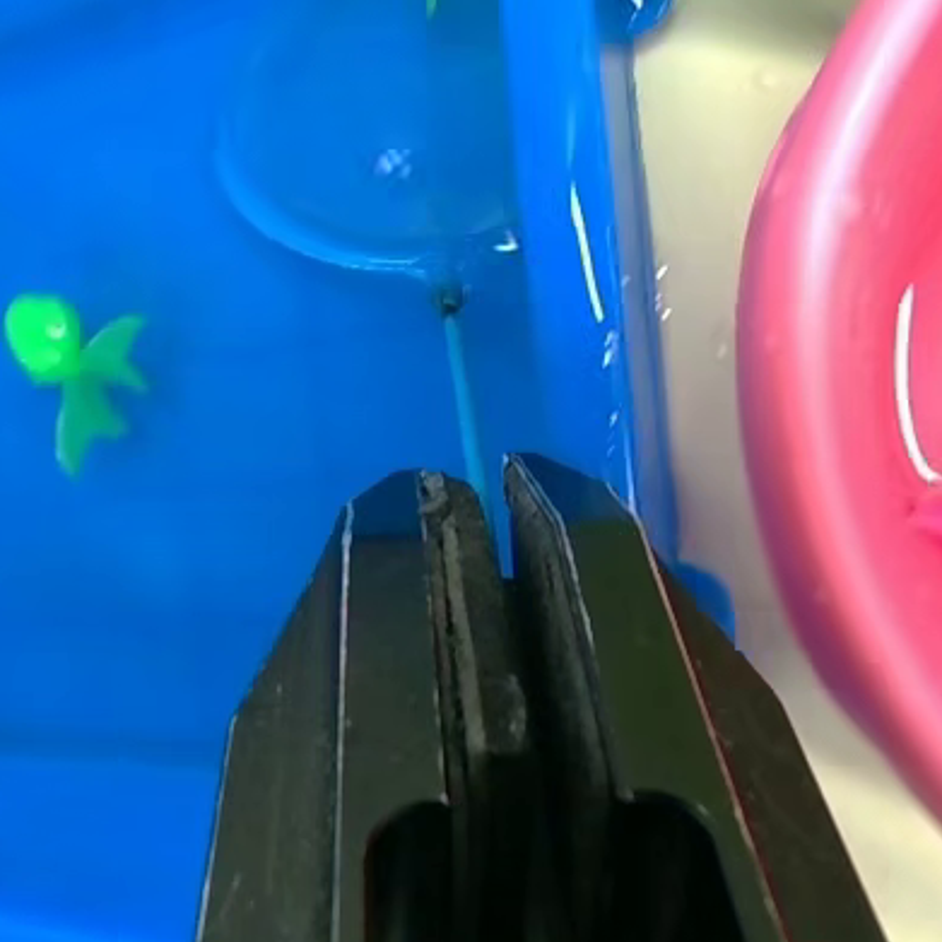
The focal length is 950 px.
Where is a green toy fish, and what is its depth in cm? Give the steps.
Pixel: (44, 333)
Edges: (62, 299), (119, 434)
Size in pixels = √((119 - 62)² + (434 - 299)²) = 147 px
Real size ≈ 3.0 cm
Depth = focal length × real size / size in pixels = 950 × 3.0 / 147 = 19.4 cm
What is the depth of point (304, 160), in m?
0.174
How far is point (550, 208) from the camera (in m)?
0.103
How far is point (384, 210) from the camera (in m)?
0.167
